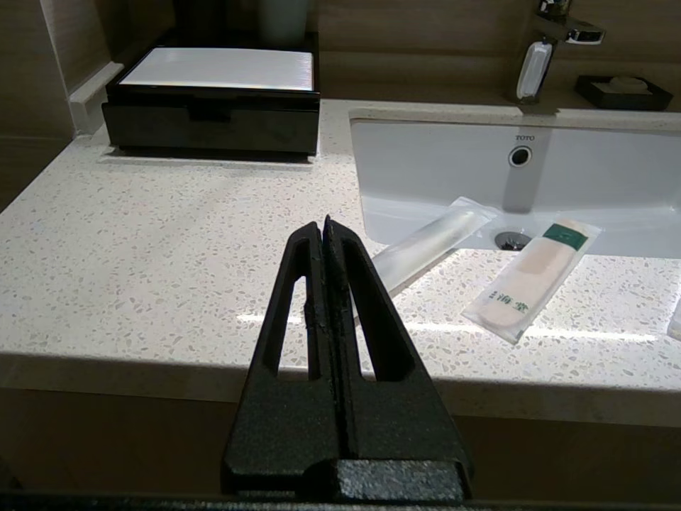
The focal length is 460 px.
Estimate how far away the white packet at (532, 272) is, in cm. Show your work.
Actual size ≈ 3.8 cm
Opposite edges: (514, 259), (555, 290)
Size in pixels = √((555 − 514)² + (290 − 259)²) = 51 px
Depth = focal length × actual size ÷ size in pixels = 460 × 3.8 ÷ 51 = 34.3 cm
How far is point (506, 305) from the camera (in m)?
0.316
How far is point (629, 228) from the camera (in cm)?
60.2
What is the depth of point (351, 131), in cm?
60.7
